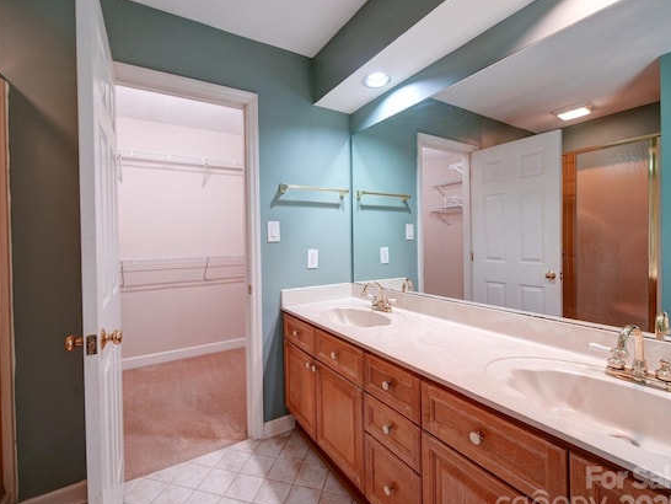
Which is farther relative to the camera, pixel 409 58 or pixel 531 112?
pixel 409 58

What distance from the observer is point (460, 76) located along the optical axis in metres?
1.50

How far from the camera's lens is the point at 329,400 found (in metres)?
1.58

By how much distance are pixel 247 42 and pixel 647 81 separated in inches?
73.9

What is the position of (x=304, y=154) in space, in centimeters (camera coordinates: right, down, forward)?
(-22, -65, 207)

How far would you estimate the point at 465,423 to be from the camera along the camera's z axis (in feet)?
3.03

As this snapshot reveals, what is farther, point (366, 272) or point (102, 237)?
point (366, 272)

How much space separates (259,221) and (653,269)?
1715mm

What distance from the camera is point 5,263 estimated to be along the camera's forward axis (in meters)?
1.29

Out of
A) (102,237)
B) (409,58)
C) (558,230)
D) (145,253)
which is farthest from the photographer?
(145,253)

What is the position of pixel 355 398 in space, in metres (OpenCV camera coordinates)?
(0.08, 0.63, 1.39)

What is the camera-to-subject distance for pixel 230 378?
285 centimetres

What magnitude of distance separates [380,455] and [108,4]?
2424mm

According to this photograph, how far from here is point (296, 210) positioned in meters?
2.06

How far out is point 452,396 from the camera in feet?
3.13

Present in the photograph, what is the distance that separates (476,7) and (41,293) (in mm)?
2216

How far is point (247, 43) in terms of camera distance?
1859 mm

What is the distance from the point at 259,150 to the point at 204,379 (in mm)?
2113

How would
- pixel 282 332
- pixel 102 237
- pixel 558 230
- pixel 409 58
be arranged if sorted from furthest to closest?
pixel 282 332, pixel 409 58, pixel 558 230, pixel 102 237

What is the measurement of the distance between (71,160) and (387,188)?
1.75 m

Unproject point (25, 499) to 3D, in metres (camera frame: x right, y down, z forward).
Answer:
(-1.40, 1.11, 1.37)

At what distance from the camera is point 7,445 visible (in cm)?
132
